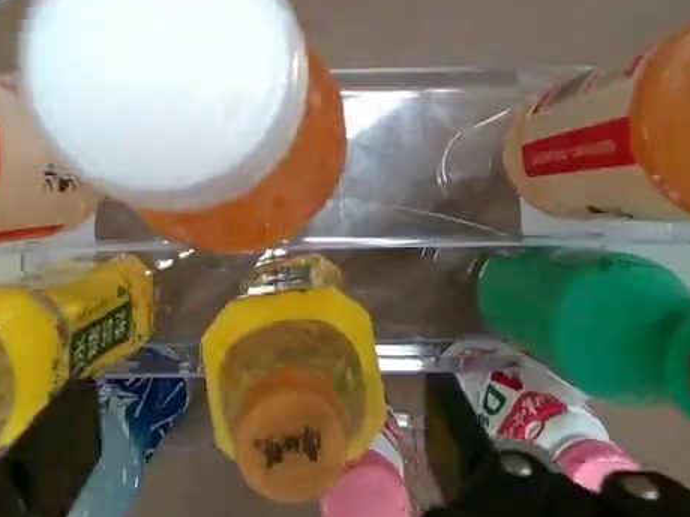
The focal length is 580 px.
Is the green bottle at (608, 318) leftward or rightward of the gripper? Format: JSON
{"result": "right"}
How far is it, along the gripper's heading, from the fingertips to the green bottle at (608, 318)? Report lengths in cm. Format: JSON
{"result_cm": 7.1}
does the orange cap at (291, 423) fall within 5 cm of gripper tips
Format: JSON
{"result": true}
